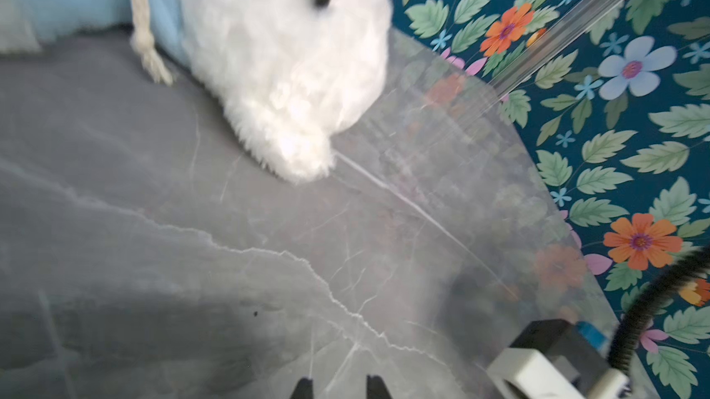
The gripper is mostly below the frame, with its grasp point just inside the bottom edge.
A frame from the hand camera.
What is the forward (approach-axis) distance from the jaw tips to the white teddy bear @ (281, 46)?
about 9 centimetres
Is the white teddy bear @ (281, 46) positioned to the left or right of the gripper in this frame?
left
